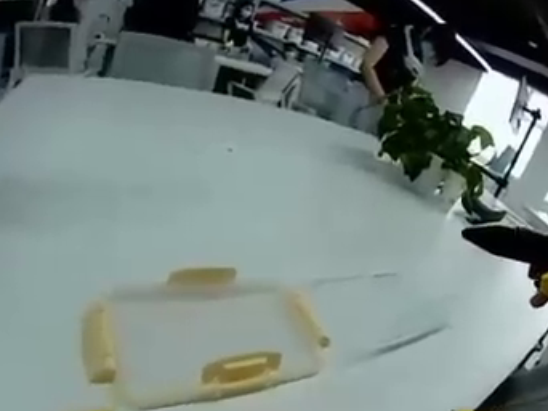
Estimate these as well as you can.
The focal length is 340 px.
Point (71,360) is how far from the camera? 19.1 cm
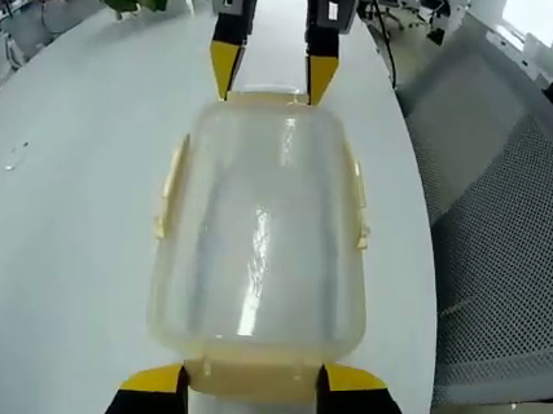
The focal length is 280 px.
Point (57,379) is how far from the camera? 14.9 cm
